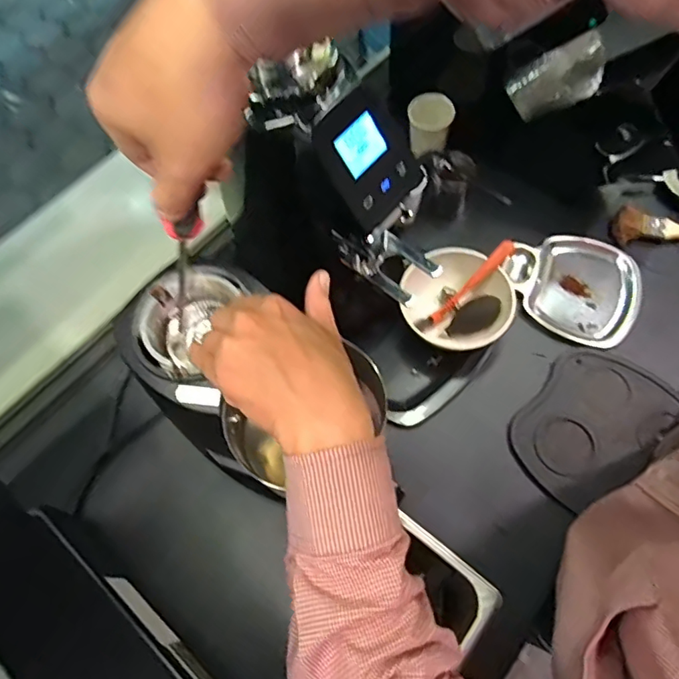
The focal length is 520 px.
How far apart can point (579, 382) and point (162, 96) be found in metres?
0.61

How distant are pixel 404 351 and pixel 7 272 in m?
0.55

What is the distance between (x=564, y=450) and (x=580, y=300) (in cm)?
21.5

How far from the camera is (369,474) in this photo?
1.041 ft

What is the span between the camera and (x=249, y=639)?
57.6 cm

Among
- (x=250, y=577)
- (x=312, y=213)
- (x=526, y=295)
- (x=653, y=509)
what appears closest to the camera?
(x=653, y=509)

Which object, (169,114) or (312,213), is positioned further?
(312,213)

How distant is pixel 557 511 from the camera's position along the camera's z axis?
604mm

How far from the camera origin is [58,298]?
751 millimetres

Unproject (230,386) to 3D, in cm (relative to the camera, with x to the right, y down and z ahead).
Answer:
(-7.1, 3.0, 34.1)

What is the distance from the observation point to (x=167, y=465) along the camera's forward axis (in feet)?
2.18

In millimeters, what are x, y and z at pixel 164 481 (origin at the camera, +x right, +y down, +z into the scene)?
(-219, 177, 655)

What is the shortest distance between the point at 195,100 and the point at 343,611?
275 millimetres

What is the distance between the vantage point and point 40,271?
74.1 cm

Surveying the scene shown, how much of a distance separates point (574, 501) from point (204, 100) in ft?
1.90

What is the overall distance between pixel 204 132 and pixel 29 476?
0.62 metres

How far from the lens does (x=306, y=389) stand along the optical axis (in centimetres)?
32.8

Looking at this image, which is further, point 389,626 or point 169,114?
point 389,626

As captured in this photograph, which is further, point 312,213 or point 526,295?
point 526,295

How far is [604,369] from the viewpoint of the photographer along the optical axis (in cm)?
67.9

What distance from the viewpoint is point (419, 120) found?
77.8cm

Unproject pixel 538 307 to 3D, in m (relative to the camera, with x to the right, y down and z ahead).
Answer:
(0.274, -0.045, 0.721)

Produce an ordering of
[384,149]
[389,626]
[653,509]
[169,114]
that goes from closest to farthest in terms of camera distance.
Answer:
[169,114] < [389,626] < [653,509] < [384,149]
